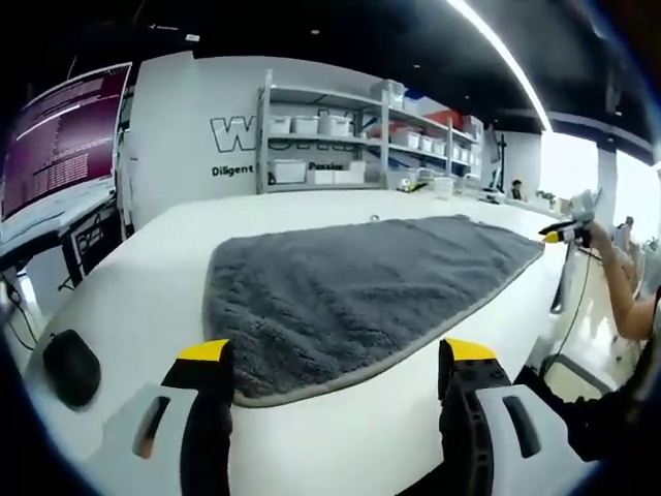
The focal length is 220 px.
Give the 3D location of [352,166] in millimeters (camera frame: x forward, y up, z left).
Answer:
(2696, 1029, -232)

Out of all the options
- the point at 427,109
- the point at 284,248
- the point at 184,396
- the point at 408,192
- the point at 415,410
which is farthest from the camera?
the point at 427,109

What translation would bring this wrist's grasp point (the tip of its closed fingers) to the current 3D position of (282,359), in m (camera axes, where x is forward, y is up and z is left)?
(0.005, -0.024, 0.032)

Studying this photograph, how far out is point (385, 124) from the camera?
2.430 metres

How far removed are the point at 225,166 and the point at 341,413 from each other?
2.834 m

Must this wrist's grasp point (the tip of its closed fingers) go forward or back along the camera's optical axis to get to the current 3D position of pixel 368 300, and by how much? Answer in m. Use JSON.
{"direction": "forward", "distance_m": 0.080}

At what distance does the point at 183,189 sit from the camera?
213.0cm

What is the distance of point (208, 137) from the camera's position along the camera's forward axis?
2.099m

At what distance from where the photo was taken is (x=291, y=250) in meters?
0.321

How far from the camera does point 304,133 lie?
221.9cm

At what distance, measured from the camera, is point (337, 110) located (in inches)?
108.39

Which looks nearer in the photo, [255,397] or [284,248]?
[255,397]

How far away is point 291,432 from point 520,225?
0.932 metres

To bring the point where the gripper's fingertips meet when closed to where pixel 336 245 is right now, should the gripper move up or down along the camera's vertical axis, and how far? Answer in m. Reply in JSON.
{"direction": "up", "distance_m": 0.053}

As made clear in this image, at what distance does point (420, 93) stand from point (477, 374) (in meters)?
4.769

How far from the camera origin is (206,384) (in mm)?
66

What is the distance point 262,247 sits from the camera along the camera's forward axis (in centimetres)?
33.2

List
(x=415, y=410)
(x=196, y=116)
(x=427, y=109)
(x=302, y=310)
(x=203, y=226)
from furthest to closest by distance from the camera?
(x=427, y=109)
(x=196, y=116)
(x=203, y=226)
(x=302, y=310)
(x=415, y=410)

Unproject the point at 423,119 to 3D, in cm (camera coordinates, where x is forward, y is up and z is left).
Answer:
(279.5, 198.3, -139.0)

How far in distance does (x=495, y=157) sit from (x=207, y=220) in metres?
2.473

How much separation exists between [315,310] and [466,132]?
5489 mm

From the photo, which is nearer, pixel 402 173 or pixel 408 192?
pixel 408 192

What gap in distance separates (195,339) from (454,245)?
40.9 cm

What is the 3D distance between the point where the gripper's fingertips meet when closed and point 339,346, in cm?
3.3

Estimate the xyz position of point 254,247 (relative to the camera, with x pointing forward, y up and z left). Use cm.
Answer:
(33.2, -0.1, 12.7)

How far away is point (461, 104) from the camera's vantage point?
342.8 cm

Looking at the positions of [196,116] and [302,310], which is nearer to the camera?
[302,310]
